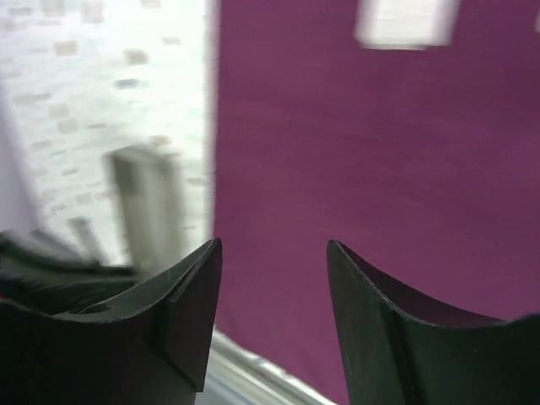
Estimate the camera's range to the point at (234, 200). 346 mm
Out of the point at (125, 281) and the point at (403, 78), which is closer in? the point at (403, 78)
The point at (125, 281) is how far from the point at (234, 200)? 135 mm
